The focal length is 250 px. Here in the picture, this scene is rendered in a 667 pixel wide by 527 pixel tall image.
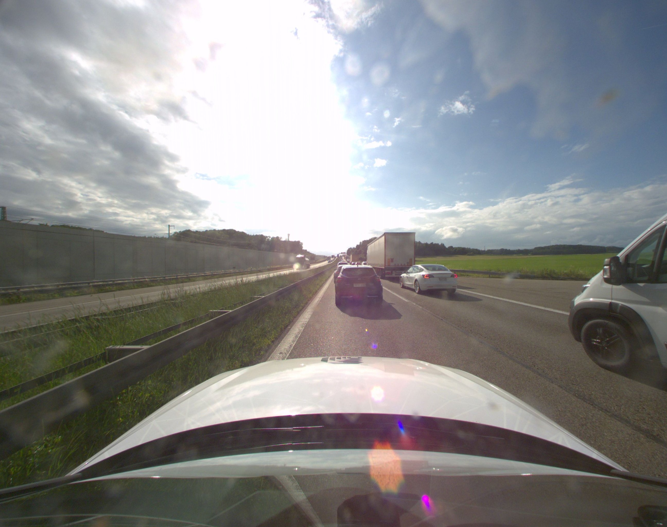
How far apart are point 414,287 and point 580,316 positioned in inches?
351

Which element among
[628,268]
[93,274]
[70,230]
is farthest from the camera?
[93,274]

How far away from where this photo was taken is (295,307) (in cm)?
846

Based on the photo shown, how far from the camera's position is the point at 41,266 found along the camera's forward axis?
20700mm

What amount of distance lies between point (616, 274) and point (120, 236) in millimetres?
37726

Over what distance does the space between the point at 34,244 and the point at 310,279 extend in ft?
76.7

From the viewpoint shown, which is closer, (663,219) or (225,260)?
(663,219)

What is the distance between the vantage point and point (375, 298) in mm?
9169

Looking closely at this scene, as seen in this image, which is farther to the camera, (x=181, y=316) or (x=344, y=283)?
(x=344, y=283)

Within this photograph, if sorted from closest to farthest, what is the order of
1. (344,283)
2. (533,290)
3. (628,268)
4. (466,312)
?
(628,268)
(466,312)
(344,283)
(533,290)

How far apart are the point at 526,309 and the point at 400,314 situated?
4.13 metres

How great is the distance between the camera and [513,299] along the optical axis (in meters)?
9.69

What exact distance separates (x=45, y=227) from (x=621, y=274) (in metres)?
33.6

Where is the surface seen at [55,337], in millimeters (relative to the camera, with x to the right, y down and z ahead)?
(-3953, 1049, 3490)

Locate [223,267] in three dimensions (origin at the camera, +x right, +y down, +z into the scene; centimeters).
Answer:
(-2407, 115, 5250)

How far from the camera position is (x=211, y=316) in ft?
13.8

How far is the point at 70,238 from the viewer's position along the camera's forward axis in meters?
23.0

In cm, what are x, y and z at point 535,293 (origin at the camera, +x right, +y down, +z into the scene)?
(902, 143, 1142)

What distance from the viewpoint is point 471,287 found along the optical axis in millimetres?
14651

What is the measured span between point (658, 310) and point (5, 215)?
74604mm

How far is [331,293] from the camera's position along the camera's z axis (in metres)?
12.5

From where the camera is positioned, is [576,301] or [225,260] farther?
[225,260]

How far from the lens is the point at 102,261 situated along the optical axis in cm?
2591
